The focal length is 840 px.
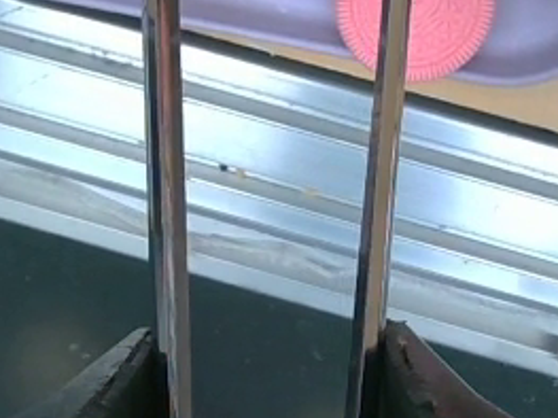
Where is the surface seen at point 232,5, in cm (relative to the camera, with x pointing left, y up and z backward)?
(1.4, 6.1, -25.5)

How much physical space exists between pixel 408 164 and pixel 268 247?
0.200 feet

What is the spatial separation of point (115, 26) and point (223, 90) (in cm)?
4.0

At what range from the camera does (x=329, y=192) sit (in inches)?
11.37

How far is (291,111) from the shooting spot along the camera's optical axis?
278mm

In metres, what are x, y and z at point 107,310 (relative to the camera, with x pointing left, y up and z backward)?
(0.068, -0.040, -0.333)

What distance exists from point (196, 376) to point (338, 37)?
158 mm

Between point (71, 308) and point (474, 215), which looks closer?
point (474, 215)

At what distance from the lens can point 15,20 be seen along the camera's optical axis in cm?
28.1

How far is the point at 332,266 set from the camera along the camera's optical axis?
0.303 meters

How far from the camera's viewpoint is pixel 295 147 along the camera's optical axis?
283mm

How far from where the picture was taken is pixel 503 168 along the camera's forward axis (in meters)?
0.272

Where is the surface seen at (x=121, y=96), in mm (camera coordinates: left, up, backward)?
(53, 38, -287)

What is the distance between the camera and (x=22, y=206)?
0.317m

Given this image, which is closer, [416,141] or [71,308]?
[416,141]

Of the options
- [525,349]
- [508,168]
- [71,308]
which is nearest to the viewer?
[508,168]

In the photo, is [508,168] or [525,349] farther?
[525,349]

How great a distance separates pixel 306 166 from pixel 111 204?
0.247 feet

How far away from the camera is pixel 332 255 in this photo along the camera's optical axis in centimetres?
30.1

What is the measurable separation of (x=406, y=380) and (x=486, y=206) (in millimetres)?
178

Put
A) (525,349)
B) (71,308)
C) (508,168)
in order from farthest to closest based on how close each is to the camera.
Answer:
(71,308), (525,349), (508,168)

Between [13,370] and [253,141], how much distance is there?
15.8cm

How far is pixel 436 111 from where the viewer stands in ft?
0.878
